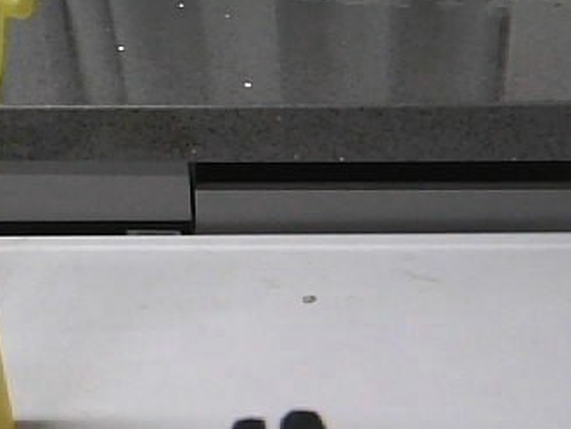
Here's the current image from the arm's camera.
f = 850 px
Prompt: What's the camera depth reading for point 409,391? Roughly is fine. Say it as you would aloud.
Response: Forty-three centimetres.

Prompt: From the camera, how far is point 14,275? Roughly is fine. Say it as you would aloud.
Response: Fifty-five centimetres.

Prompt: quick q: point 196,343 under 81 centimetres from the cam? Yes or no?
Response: Yes.

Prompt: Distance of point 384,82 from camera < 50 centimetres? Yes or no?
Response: No.

